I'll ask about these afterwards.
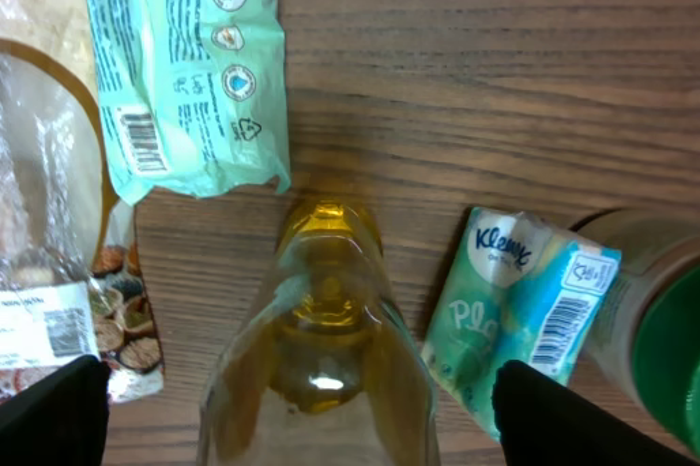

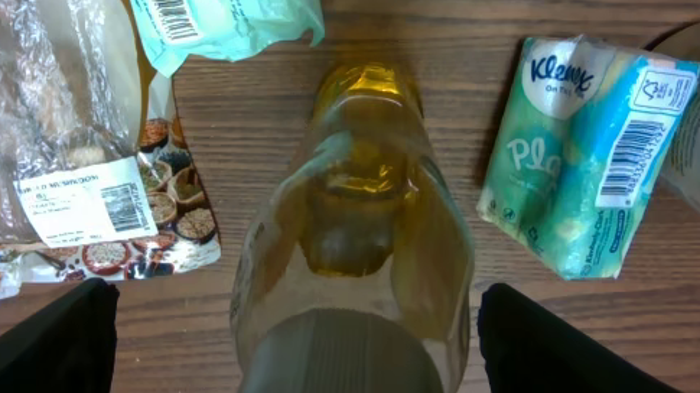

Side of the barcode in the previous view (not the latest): left.
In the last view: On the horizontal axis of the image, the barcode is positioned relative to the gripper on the left.
